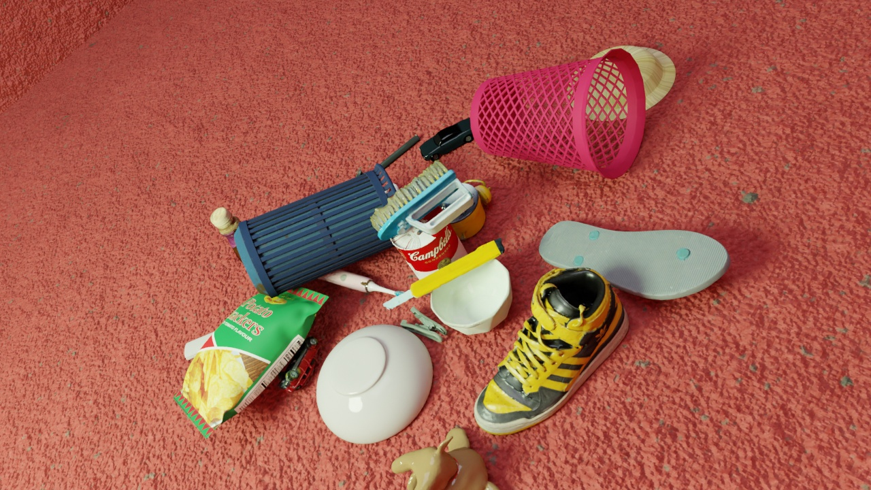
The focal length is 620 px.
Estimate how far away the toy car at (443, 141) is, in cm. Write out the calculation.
Opposite edges: (421, 154), (470, 127)
Actual size across the line of sight ~ 10.2 cm
Apparent size = sqrt((470 - 421)**2 + (154 - 127)**2) = 56 px
Distance from the camera = focal length * actual size / apparent size = 620 * 10.2 / 56 = 112.9 cm
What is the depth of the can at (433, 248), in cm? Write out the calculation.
Opposite edges: (405, 259), (455, 232)
Actual size across the line of sight ~ 8.5 cm
Apparent size = sqrt((455 - 405)**2 + (259 - 232)**2) = 57 px
Distance from the camera = focal length * actual size / apparent size = 620 * 8.5 / 57 = 92.5 cm
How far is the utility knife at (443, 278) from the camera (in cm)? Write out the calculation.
Opposite edges: (384, 307), (502, 244)
Actual size across the line of sight ~ 18.7 cm
Apparent size = sqrt((502 - 384)**2 + (307 - 244)**2) = 134 px
Distance from the camera = focal length * actual size / apparent size = 620 * 18.7 / 134 = 86.5 cm
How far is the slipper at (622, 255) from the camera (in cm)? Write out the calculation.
Opposite edges: (538, 251), (728, 267)
Actual size across the line of sight ~ 25.4 cm
Apparent size = sqrt((728 - 538)**2 + (267 - 251)**2) = 191 px
Distance from the camera = focal length * actual size / apparent size = 620 * 25.4 / 191 = 82.5 cm
